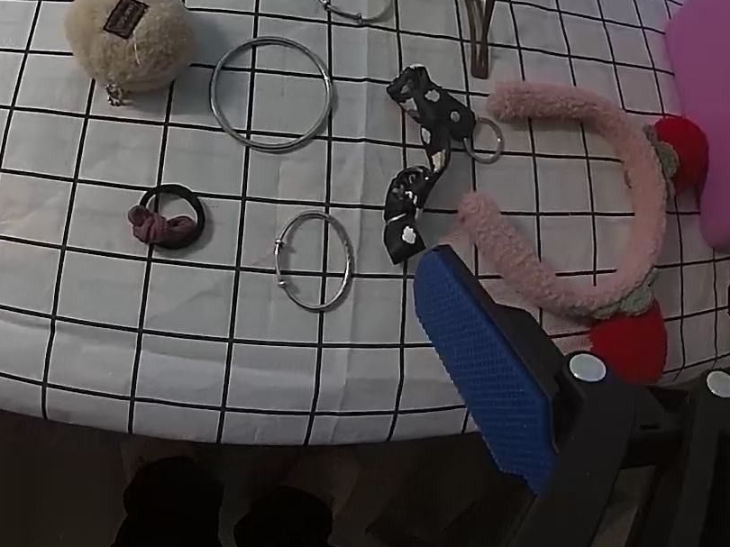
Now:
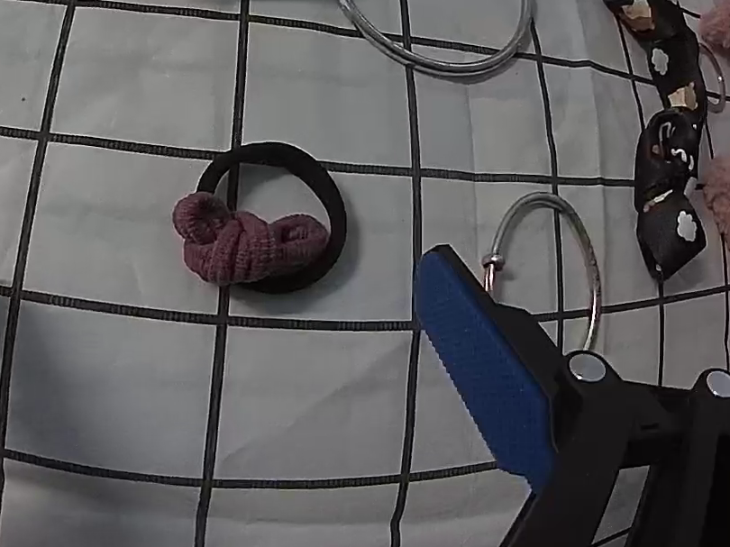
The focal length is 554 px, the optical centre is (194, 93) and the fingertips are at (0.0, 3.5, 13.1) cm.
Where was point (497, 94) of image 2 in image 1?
[298, 159]
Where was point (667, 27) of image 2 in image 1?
[430, 114]
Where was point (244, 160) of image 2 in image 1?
[161, 192]
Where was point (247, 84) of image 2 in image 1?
[165, 156]
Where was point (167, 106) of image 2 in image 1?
[128, 167]
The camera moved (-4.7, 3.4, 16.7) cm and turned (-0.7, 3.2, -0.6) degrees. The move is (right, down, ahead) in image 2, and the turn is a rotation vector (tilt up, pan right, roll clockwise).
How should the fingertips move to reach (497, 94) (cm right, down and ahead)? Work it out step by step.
Match in image 1: (298, 159)
Lens distortion: too large to triangulate
Depth ≈ 14.2 cm
Right of the camera ≈ 8.7 cm
Down from the camera ≈ 0.0 cm
Offset = (right, down, depth) - fingertips = (8.7, 0.0, 14.2) - (0.0, 3.5, 13.1) = (8.7, -3.5, 1.1) cm
Would closing now pinch that exact spot? no
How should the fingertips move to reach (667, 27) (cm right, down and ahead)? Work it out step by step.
Match in image 1: (430, 114)
Lens distortion: too large to triangulate
Depth ≈ 14.1 cm
Right of the camera ≈ 16.7 cm
Down from the camera ≈ -2.3 cm
Offset = (right, down, depth) - fingertips = (16.7, -2.3, 14.1) - (0.0, 3.5, 13.1) = (16.7, -5.8, 1.0) cm
Would closing now pinch that exact spot? no
